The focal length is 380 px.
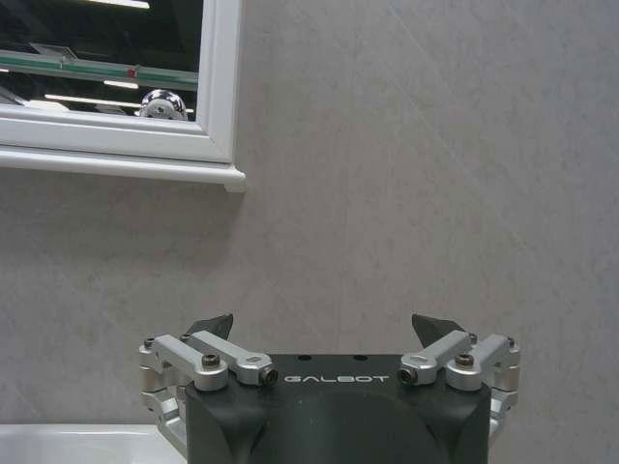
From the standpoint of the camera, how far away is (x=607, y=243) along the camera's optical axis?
0.66 m

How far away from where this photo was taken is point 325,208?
608 millimetres

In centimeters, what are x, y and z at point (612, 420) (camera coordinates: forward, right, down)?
(65.9, 54.5, 32.7)

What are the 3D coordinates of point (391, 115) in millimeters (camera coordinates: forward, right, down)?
(615, 143, -195)

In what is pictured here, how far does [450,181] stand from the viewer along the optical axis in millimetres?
627

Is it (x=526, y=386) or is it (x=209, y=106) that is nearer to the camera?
(x=209, y=106)

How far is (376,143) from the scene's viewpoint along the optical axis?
0.61 meters

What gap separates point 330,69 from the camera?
60.5 cm

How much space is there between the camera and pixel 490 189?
2.081 feet

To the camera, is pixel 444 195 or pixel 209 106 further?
pixel 444 195

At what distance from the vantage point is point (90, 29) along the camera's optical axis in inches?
20.28

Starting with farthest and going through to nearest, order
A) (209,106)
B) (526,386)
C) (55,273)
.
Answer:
(526,386) > (55,273) > (209,106)

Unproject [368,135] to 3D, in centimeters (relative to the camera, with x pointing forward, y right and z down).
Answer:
(61.2, 10.6, -16.1)

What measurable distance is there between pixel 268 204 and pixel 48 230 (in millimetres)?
327

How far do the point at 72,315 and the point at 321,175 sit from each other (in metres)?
0.43

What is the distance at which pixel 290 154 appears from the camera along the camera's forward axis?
0.60 m

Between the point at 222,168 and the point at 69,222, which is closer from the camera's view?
the point at 222,168

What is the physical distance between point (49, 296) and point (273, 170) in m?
0.38

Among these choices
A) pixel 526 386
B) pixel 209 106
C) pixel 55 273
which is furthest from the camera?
pixel 526 386

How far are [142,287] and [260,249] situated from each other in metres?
0.19

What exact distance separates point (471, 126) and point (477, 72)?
0.09 metres

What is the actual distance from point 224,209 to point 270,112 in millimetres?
169

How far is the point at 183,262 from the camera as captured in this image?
22.87 inches
